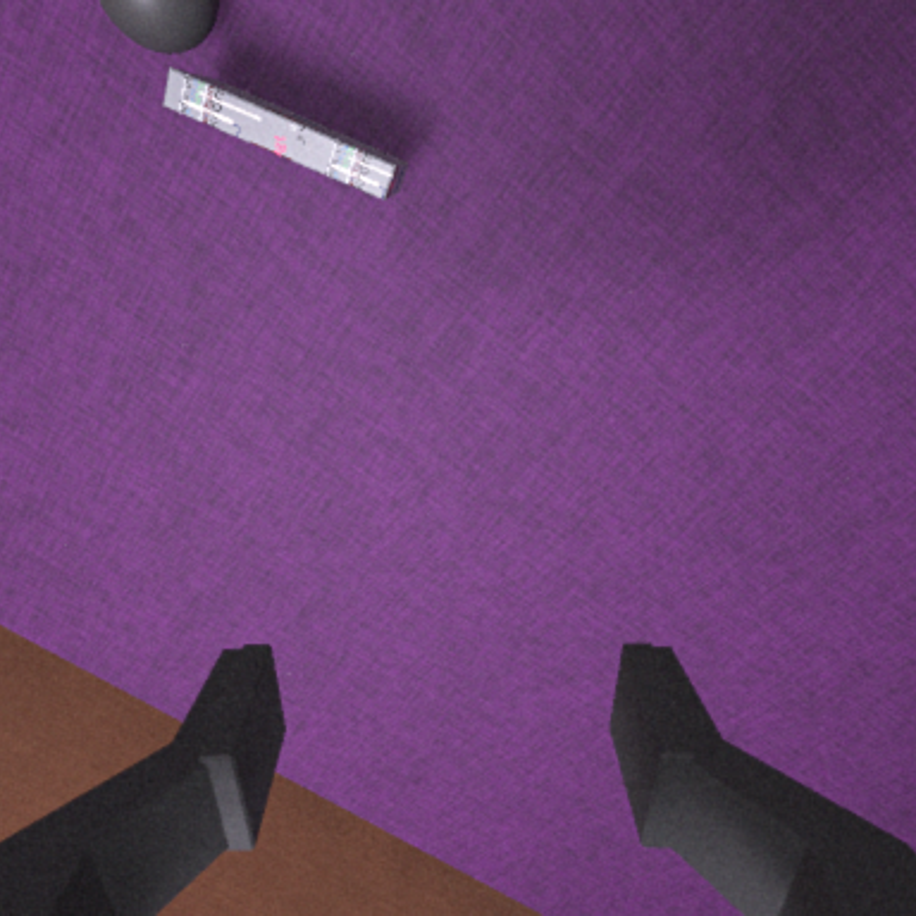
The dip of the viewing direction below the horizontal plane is 64 deg.
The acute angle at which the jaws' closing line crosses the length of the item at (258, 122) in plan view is 22 deg.
